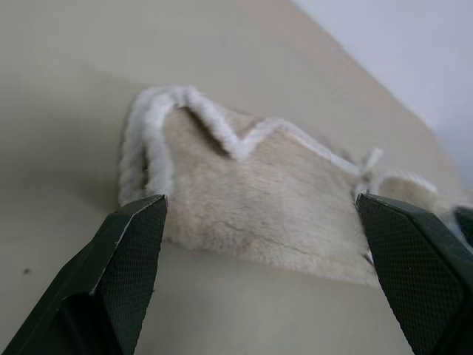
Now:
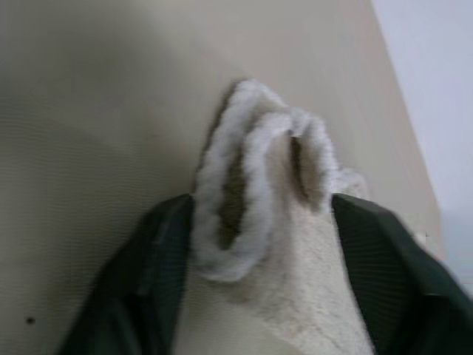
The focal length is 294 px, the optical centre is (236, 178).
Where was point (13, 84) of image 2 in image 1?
out of view
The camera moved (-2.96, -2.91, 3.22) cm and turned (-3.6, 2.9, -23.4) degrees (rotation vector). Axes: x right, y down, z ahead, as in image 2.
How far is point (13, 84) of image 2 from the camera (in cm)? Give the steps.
Same point in image 1: out of view, so can't triangulate
Depth by eye ≈ 7.2 cm
